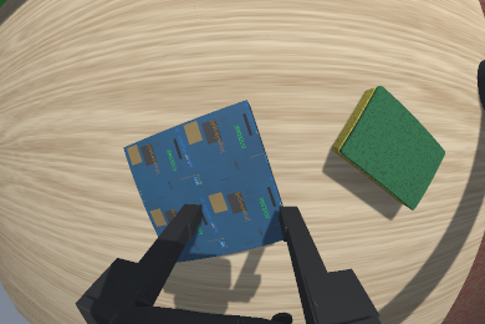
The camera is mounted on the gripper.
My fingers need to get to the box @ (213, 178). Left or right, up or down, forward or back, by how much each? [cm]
left 2.1, then up 2.2, then forward 1.1

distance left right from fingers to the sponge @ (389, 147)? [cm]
right 13.0

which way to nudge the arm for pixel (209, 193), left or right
left

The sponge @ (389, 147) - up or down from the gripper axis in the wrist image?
up

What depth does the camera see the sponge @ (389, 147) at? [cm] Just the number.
16.1

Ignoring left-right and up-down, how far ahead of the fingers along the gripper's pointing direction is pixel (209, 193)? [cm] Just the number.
1.1

